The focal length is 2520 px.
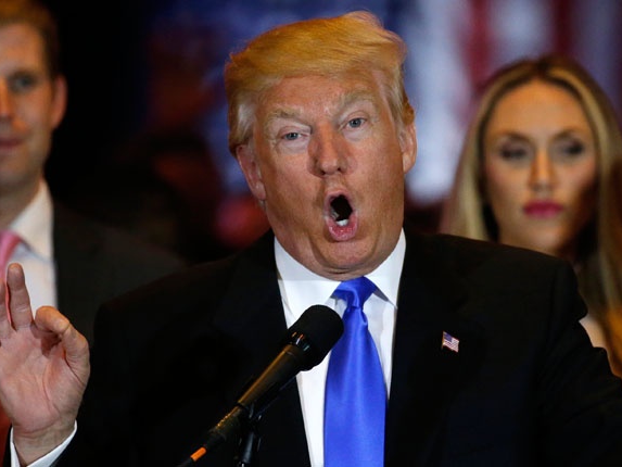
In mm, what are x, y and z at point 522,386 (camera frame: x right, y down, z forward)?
(390, 281, 4633)

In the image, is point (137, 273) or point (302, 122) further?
point (137, 273)

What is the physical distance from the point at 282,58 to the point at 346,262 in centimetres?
43

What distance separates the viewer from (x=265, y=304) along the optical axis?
494cm

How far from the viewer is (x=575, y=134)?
747 centimetres

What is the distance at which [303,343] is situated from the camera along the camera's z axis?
12.5 feet

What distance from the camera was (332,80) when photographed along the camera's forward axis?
486 cm

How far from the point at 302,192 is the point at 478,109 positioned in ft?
9.51

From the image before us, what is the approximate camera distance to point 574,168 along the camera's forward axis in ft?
24.4

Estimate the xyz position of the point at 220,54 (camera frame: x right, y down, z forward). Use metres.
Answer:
(-0.29, -0.57, 8.03)

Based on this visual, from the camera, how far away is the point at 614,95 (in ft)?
26.3

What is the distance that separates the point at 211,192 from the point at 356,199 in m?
3.28

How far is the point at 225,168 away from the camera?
26.3 ft

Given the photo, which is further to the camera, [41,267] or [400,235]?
[41,267]

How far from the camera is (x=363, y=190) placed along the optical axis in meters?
4.79

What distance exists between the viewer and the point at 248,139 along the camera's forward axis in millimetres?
5134

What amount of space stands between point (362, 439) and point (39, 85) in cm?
325

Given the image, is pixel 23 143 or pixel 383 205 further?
pixel 23 143

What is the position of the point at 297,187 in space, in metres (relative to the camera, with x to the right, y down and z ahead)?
(-0.03, -0.09, 4.88)

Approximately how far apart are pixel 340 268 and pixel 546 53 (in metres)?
3.30

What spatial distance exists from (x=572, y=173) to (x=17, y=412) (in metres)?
3.32
